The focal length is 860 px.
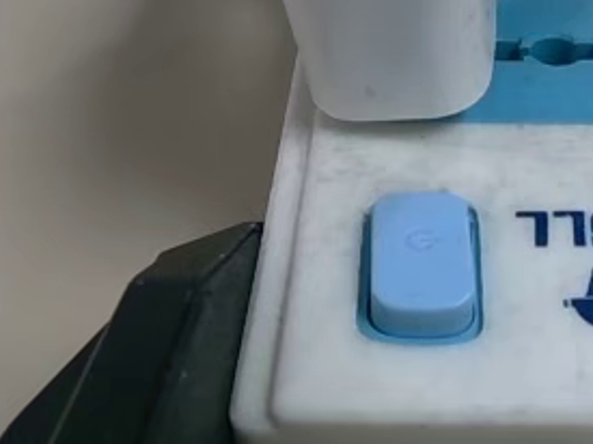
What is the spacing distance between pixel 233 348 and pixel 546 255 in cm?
3.5

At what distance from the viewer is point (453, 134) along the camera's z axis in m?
0.105

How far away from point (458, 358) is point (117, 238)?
0.074 m

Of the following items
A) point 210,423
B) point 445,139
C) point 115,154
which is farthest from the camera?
point 115,154

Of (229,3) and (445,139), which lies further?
(229,3)

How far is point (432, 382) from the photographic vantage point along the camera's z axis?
83 mm

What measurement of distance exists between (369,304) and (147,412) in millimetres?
29

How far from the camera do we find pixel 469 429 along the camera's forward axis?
0.265 ft

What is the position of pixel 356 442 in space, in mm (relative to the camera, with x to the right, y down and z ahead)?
(6, 22, 84)

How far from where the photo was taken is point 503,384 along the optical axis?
3.22 inches

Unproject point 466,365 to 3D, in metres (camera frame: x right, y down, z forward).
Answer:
(0.017, 0.014, 0.084)

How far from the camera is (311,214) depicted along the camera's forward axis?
0.328 ft

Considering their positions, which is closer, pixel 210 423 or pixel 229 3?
pixel 210 423

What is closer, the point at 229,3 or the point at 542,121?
the point at 542,121

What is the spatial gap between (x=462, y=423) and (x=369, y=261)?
2.1 cm

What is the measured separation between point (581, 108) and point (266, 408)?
5.6 centimetres

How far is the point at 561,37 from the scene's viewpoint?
11.8 centimetres

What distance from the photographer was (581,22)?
0.120m

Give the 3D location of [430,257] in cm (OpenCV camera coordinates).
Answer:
(1.4, 0.4, 8.9)

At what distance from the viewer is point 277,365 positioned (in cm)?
8.7

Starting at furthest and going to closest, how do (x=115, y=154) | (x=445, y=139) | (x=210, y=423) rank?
1. (x=115, y=154)
2. (x=445, y=139)
3. (x=210, y=423)

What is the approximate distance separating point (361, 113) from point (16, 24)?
107mm

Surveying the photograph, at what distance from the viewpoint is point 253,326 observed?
0.092 metres
